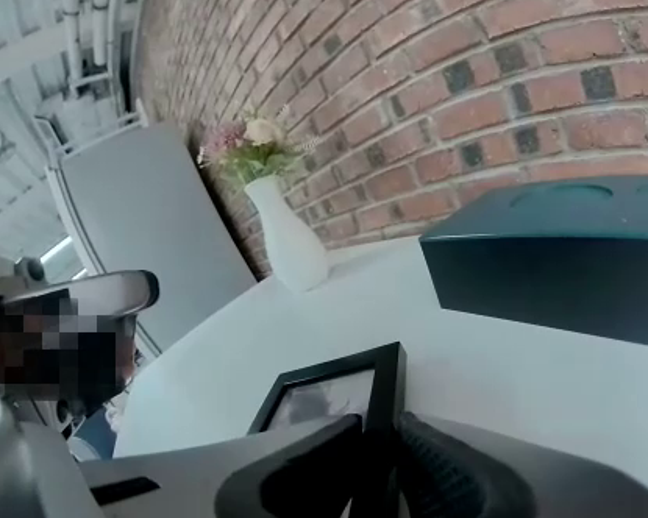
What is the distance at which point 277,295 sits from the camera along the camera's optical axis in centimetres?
51.7

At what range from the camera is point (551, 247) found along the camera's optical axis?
94 millimetres

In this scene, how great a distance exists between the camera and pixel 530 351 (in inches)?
4.17

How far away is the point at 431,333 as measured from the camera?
175mm

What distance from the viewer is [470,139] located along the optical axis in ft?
1.016

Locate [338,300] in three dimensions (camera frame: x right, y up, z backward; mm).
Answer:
(19, -58, -334)

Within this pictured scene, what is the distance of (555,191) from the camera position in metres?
0.150

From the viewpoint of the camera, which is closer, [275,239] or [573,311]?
[573,311]

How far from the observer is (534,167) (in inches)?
10.01

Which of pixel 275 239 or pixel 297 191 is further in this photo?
pixel 297 191

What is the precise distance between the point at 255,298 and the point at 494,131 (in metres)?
0.593

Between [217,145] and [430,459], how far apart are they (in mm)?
439

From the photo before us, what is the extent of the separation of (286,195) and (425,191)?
451 mm

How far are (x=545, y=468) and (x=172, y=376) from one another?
1.679 ft

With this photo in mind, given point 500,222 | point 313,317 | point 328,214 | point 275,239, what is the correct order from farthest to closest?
1. point 328,214
2. point 275,239
3. point 313,317
4. point 500,222

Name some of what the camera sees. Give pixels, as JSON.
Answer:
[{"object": "smooth white worktop", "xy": [625, 412]}]

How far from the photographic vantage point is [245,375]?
26.0 centimetres

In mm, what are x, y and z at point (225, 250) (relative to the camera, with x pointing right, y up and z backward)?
(-431, 43, -1052)
